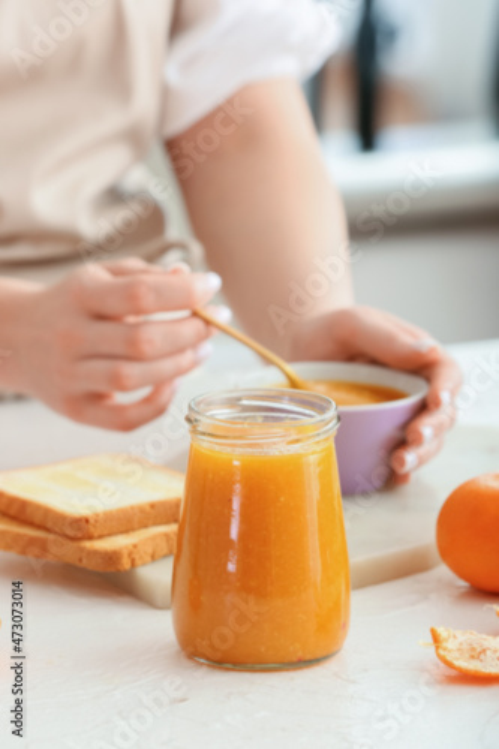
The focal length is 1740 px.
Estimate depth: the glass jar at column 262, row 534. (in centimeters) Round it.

76 cm

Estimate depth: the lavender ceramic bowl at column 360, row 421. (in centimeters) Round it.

95 cm

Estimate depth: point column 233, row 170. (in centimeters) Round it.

125 cm

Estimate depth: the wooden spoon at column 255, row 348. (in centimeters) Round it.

94 cm

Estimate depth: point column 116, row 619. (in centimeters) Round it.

82 cm

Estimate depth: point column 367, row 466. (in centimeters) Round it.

96 cm

